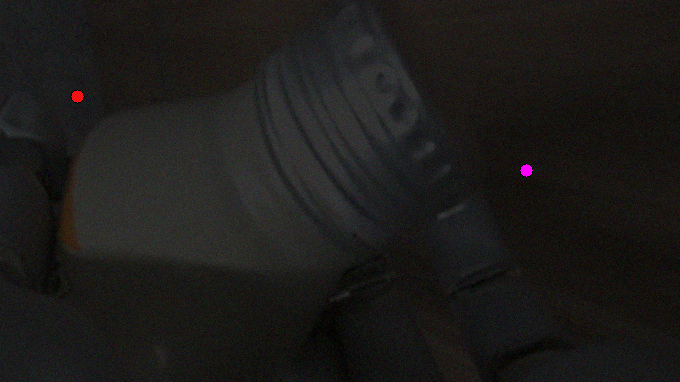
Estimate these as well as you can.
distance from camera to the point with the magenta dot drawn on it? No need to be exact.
25 cm

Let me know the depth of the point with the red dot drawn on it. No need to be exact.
67 cm

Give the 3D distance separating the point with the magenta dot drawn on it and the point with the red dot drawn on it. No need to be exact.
60 cm

